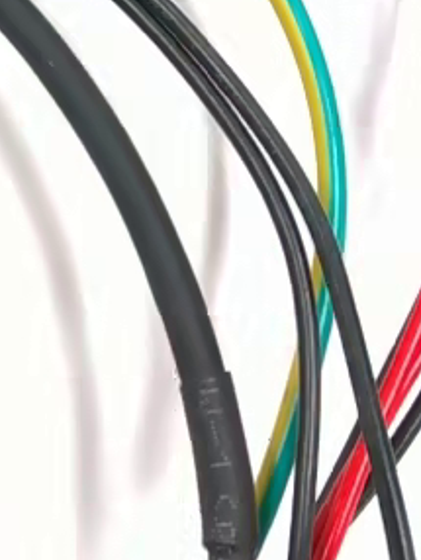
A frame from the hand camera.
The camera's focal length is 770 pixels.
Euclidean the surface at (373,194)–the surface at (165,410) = 4.8 cm.
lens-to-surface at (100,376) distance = 11.6 cm.
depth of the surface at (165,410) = 12.2 cm.
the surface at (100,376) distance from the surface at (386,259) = 5.0 cm.
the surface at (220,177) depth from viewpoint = 11.9 cm.
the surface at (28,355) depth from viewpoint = 11.2 cm.
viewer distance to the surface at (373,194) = 12.5 cm.
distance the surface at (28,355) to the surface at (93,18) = 5.0 cm.
